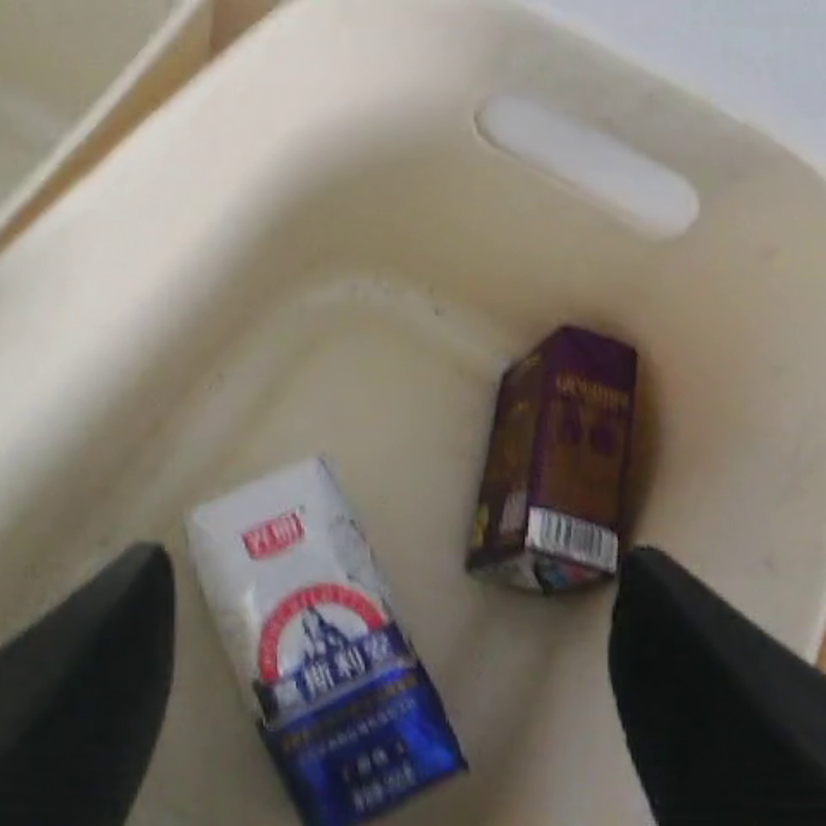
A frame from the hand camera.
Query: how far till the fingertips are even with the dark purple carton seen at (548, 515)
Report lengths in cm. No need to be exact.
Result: 13
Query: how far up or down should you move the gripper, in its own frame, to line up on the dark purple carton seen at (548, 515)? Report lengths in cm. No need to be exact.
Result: 6 down
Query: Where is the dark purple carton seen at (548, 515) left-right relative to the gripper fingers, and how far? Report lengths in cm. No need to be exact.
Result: 5 to the right
